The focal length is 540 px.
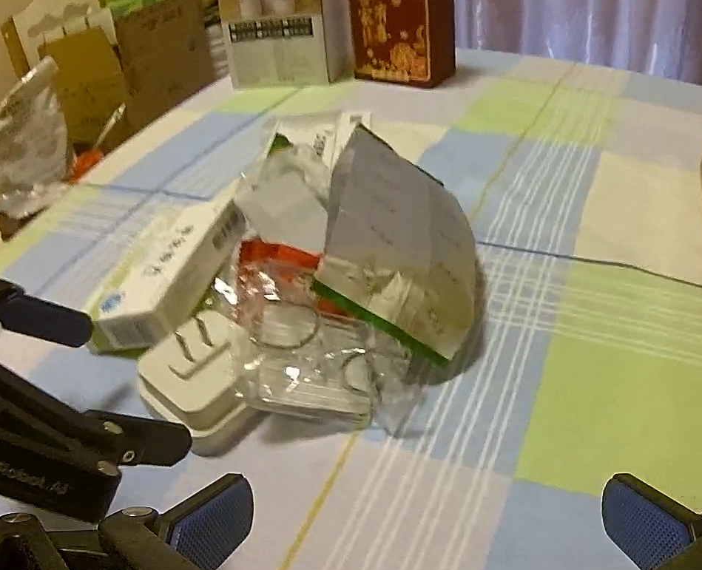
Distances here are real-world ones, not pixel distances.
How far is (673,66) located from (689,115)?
3.265 feet

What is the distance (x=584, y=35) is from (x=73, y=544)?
64.22 inches

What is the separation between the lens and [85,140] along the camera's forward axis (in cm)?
122.2

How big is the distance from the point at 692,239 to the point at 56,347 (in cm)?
44.2

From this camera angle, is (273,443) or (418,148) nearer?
(273,443)

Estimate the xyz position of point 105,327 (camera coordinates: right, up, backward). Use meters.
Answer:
(-0.144, -0.022, -0.300)

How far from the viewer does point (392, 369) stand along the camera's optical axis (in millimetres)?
251

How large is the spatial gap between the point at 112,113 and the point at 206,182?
2.932ft

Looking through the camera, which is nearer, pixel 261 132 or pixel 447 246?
pixel 447 246

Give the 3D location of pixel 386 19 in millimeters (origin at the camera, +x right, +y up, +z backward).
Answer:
(31, 298, -569)

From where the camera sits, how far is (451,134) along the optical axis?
49.8 cm

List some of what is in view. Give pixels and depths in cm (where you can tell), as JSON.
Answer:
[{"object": "clear plastic packet", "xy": [314, 367]}, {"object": "crumpled foil bag", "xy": [17, 151], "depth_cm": 106.6}, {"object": "white plug adapter", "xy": [195, 381], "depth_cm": 25.0}, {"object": "silver foil bag", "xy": [393, 233], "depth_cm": 28.4}, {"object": "white medicine box", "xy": [165, 270], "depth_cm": 31.3}, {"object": "checked cloth", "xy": [572, 337], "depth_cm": 28.2}]

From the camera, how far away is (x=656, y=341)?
0.889ft

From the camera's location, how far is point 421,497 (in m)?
0.219

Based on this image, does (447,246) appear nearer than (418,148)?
Yes

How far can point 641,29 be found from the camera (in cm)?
124.6

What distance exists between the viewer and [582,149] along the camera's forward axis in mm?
456

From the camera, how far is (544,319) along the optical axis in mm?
296
